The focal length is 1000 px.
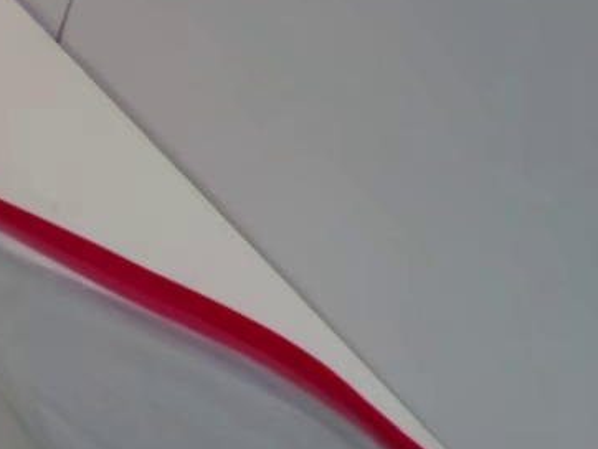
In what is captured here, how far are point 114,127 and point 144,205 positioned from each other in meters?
0.063

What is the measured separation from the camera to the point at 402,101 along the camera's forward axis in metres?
0.462

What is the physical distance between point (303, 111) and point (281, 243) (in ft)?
0.235

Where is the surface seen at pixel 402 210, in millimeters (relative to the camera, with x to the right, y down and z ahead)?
(49, -7, 470)

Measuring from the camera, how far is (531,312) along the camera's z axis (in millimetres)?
435

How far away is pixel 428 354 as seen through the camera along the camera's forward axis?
46.9 cm

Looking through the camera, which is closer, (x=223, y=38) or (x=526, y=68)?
(x=526, y=68)

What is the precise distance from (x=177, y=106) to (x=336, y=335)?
15.8 cm

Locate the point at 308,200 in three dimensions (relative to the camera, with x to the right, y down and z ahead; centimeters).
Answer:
(0.5, -1.2, 50.8)

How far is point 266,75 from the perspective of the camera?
51.3 cm

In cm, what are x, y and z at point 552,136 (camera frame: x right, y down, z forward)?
(10.6, -3.7, 41.9)

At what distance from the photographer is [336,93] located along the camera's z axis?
48.5 centimetres

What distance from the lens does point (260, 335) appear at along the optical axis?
18.97 inches

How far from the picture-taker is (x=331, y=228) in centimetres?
50.0

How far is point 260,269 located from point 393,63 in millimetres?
133

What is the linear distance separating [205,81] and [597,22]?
0.222 metres

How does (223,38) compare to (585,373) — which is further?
(223,38)

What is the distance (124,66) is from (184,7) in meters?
0.059

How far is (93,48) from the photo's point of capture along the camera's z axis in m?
0.594

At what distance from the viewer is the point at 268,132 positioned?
519mm
